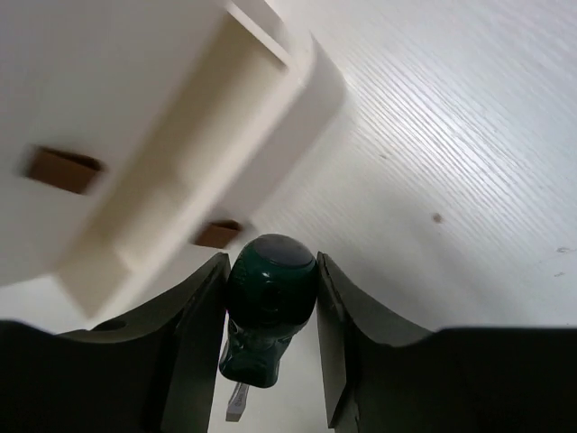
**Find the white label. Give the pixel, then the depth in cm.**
No white label in view, so I can't say.

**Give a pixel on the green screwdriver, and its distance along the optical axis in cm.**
(269, 299), 12.2 cm

